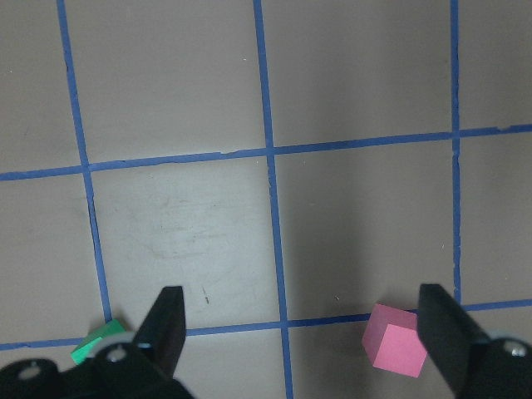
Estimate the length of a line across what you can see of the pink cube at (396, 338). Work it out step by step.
Real span ≈ 7.9 cm
Edges: (388, 370), (404, 311)
Span in pixels = √((404 - 388)² + (370 - 311)²) = 61 px
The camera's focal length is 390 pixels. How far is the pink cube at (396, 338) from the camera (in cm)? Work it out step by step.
Distance from the camera = focal length · real span / span in pixels = 390 · 7.9 / 61 = 50.5 cm
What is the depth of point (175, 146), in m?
0.505
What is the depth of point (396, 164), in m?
0.509
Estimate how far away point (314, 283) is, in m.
0.534
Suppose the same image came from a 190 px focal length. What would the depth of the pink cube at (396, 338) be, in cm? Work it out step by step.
Distance from the camera = focal length · real span / span in pixels = 190 · 7.9 / 61 = 24.6 cm
